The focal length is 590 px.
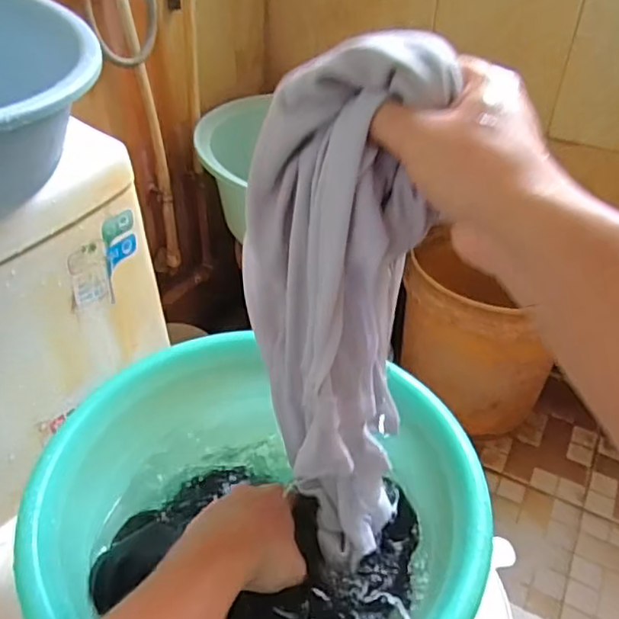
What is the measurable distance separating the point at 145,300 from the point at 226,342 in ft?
0.702

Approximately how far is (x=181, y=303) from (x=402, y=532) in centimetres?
86.0

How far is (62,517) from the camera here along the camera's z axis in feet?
1.518

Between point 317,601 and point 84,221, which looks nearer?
point 317,601

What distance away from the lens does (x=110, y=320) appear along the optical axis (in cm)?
67.9

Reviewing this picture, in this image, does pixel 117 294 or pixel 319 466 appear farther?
pixel 117 294

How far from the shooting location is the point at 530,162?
0.843ft

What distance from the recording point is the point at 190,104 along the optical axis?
108.7cm

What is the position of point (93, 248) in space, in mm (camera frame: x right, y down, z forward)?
(-229, -65, 626)

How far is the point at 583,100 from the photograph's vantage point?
1087mm

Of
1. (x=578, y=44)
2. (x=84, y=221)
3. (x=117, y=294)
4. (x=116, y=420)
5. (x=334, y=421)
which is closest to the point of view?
(x=334, y=421)

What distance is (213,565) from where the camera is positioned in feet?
1.183

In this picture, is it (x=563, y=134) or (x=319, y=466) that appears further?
(x=563, y=134)

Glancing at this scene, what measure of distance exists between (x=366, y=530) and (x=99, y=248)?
0.397m

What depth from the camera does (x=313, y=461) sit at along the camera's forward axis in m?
0.414

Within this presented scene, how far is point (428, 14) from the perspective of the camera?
1.115 metres

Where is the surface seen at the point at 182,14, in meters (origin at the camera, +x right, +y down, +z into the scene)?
(-0.218, -0.505, 1.014)

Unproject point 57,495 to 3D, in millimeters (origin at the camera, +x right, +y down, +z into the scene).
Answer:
(-198, 146, 465)

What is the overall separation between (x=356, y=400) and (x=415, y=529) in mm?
180

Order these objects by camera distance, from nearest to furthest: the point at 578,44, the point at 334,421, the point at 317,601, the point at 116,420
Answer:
1. the point at 334,421
2. the point at 317,601
3. the point at 116,420
4. the point at 578,44

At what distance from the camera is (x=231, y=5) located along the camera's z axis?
1114 mm

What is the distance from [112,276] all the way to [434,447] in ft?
1.297
